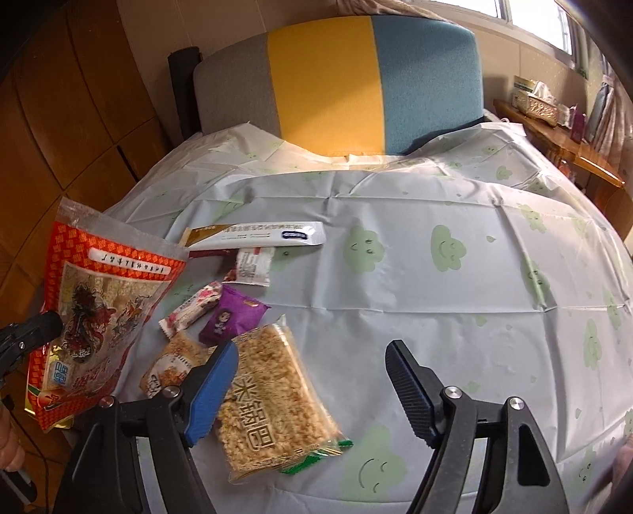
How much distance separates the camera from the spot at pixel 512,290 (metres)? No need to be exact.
Looking through the camera, the spot at pixel 512,290 is about 0.19 m away.

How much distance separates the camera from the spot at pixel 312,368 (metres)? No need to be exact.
Looking through the camera, the spot at pixel 312,368 is about 0.19 m away.

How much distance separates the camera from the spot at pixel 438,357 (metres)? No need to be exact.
Looking through the camera, the spot at pixel 438,357 is about 0.18 m away.

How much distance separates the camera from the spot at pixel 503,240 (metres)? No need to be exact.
Looking through the camera, the spot at pixel 503,240 is about 0.23 m away.

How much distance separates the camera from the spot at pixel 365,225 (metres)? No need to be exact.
Looking through the camera, the spot at pixel 365,225 is about 0.28 m away.

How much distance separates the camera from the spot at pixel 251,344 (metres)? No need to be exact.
Looking through the camera, the spot at pixel 251,344 is about 0.17 m away.

